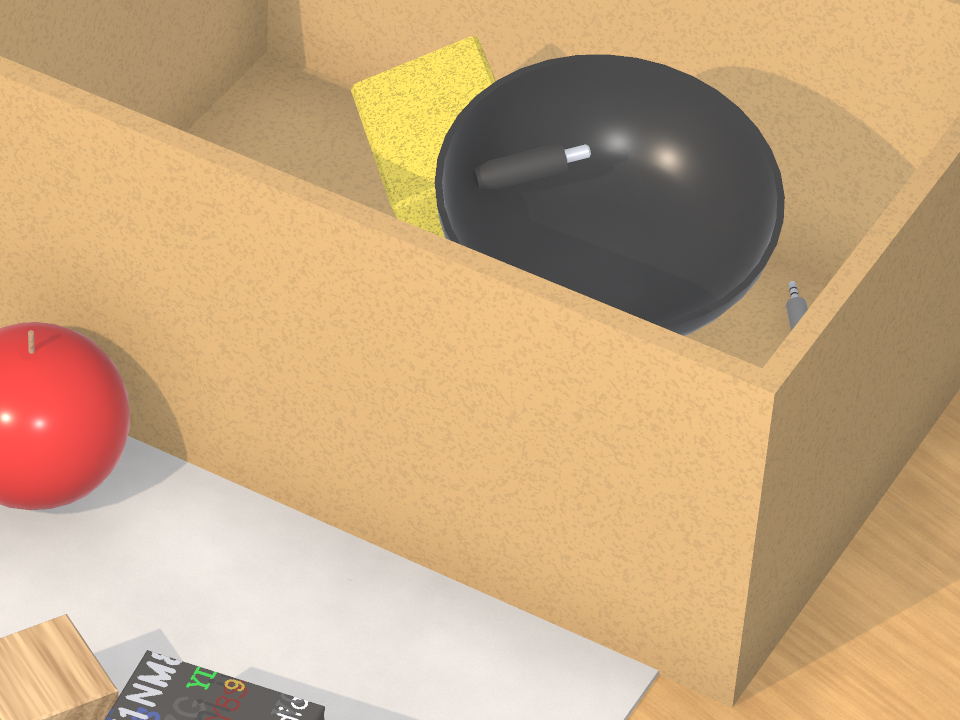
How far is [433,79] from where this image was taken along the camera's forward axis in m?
1.69

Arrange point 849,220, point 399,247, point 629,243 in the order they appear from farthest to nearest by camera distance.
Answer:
point 849,220, point 629,243, point 399,247

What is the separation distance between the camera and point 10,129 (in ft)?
5.20

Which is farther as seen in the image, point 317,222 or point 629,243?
point 629,243

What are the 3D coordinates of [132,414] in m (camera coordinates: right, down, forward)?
(-0.144, 0.023, 1.653)

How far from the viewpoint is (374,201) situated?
5.840 feet

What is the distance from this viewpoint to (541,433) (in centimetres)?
153.2

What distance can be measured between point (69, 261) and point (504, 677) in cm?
24.5

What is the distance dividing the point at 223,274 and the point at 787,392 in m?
0.24

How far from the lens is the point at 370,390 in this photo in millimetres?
1568

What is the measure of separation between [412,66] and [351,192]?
0.334 ft

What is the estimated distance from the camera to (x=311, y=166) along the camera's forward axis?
179.6 centimetres

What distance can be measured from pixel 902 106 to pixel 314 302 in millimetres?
286

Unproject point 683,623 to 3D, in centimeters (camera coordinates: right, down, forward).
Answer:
(7.9, 10.3, 155.5)

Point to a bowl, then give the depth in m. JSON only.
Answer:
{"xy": [637, 196], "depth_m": 1.640}

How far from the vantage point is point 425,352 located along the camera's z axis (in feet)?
5.05

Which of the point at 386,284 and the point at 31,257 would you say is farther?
the point at 31,257

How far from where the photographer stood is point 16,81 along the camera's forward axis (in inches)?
61.66
